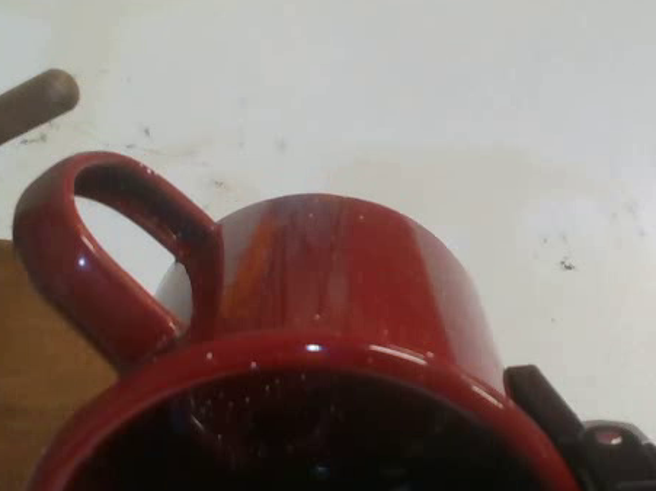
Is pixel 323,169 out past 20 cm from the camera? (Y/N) Y
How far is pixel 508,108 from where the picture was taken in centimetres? Roughly 43.3 cm
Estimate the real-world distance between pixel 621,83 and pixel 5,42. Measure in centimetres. Roughly 30.4 cm
